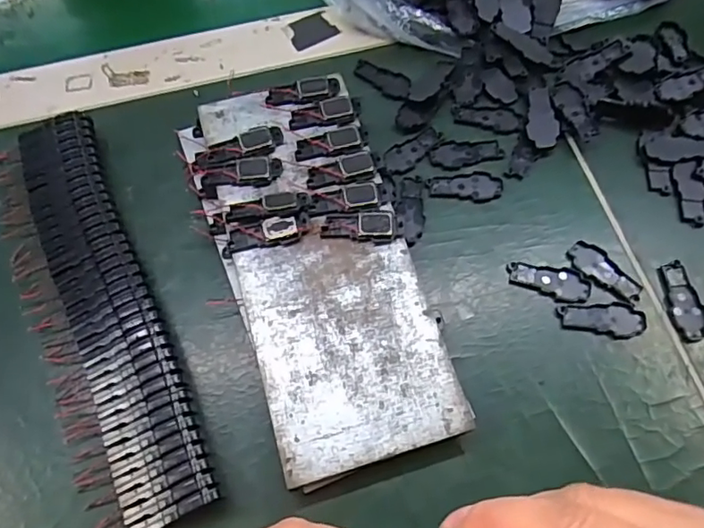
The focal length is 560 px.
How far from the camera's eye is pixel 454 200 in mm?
293

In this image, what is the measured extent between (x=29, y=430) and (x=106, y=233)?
93mm

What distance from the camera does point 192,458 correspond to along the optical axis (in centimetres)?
22.6

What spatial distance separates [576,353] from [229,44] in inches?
10.29

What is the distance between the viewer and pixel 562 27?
33.1 cm

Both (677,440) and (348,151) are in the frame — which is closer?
(677,440)

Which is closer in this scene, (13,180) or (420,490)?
(420,490)

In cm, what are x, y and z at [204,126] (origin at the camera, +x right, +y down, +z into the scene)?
(-7.7, -7.2, 29.3)

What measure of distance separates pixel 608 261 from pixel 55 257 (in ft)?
0.882

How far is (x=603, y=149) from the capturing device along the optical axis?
0.999ft

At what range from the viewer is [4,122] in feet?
1.050

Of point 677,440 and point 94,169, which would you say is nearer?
point 677,440

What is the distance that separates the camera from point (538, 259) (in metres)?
0.276

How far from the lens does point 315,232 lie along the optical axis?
26.6cm

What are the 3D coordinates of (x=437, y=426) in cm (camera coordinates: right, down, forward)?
(3.5, 6.7, 22.9)

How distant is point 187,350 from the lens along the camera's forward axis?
0.262m

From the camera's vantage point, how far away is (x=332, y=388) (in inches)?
9.34

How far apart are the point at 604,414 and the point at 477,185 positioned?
0.413 feet

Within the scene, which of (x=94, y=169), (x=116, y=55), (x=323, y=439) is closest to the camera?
(x=323, y=439)

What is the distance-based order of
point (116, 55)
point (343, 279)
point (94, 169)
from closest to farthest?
point (343, 279)
point (94, 169)
point (116, 55)

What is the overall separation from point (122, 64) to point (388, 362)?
0.784ft

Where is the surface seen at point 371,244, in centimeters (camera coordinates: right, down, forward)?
(0.9, -0.9, 26.4)

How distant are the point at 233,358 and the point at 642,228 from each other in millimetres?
214
